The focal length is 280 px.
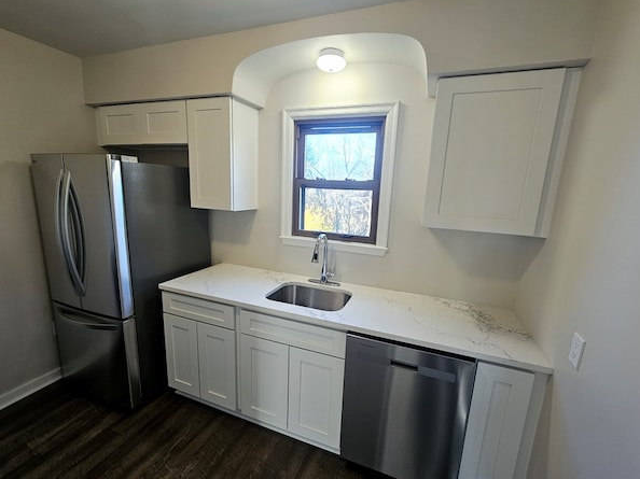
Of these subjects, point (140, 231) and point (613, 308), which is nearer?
point (613, 308)

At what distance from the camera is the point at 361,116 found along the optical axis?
190 cm

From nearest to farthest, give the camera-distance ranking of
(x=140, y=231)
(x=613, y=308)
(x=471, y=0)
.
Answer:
(x=613, y=308) < (x=471, y=0) < (x=140, y=231)

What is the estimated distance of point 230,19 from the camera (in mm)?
1623

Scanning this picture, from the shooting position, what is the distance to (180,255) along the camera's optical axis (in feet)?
6.97

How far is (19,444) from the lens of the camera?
163 cm

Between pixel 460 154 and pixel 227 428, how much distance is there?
215 cm

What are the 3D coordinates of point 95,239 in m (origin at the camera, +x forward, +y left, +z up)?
(1.71, 1.38, 0.00)

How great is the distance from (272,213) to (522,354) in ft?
5.82

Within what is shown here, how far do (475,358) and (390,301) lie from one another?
59 cm

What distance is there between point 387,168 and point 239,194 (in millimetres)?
1048

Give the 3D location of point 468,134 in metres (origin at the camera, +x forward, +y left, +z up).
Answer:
(1.41, -0.74, 0.52)

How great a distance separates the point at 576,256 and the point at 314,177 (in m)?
1.56

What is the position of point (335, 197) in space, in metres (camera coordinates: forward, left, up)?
(2.11, -0.12, 0.31)

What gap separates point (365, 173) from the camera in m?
1.98

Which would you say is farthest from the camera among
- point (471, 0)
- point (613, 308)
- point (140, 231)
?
point (140, 231)

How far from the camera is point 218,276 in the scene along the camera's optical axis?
211 cm

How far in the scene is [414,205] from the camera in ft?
6.05

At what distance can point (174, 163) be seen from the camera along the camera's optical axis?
2.44 m

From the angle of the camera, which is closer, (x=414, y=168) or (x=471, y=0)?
(x=471, y=0)

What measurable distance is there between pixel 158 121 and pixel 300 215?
1.23m

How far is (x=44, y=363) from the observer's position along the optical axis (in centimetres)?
211

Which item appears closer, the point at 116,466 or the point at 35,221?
the point at 116,466
